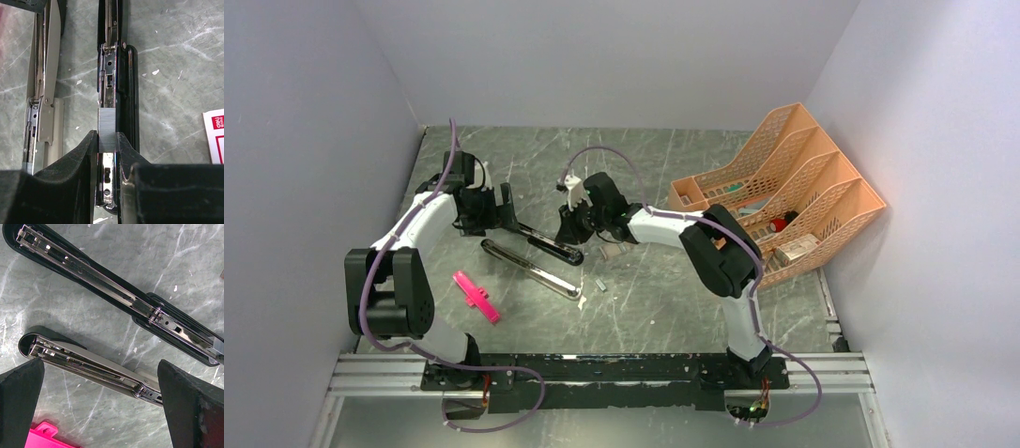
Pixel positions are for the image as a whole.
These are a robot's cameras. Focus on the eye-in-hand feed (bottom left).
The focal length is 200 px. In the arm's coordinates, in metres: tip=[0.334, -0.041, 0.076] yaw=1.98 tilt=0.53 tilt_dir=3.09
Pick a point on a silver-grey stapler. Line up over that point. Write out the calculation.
Silver-grey stapler: pixel (83, 364)
Spot straight below the gripper: (85, 327)
Gap right in the picture ≈ -0.006 m
Gap up in the picture ≈ -0.031 m
Picture right, in the arm's axes = (cos(yaw), sin(yaw)) = (cos(1.98), sin(1.98)) = (-0.398, 0.917)
Picture up, in the arm's axes = (-sin(yaw), cos(yaw)) = (-0.917, -0.398)
Move = gap right × picture right + gap up × picture up = -0.006 × (-0.398, 0.917) + (-0.031) × (-0.917, -0.398) = (0.031, 0.007) m
Goal = tip + move = (0.334, -0.041) + (0.031, 0.007) = (0.365, -0.034) m
Length of the move = √(0.031² + 0.007²) = 0.032 m
Lined up before moving (within 0.02 m)? 0.032 ≥ 0.02, so no
